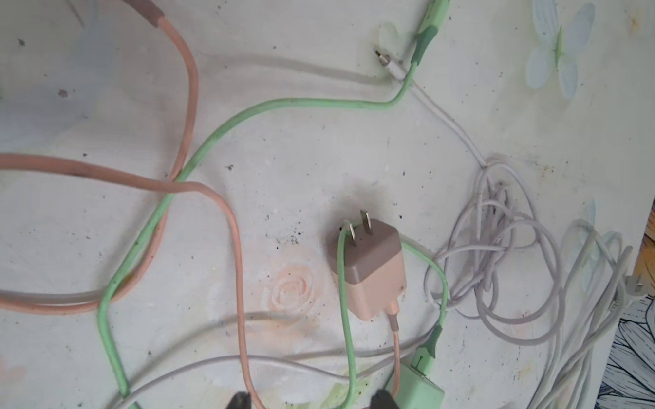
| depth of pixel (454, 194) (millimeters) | 265 |
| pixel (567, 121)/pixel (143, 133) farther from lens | pixel (567, 121) |
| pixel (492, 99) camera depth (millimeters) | 272 |
